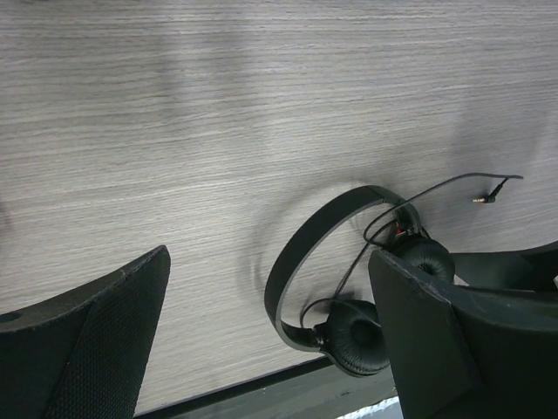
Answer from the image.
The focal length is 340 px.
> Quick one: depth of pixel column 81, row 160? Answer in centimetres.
20.9 centimetres
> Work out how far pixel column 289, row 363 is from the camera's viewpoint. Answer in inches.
14.5 inches
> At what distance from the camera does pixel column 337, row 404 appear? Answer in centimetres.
43.0 centimetres
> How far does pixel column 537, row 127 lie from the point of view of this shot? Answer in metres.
0.337 metres
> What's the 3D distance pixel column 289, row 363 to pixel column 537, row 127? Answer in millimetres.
350 millimetres
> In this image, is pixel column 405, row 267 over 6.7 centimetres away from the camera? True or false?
True
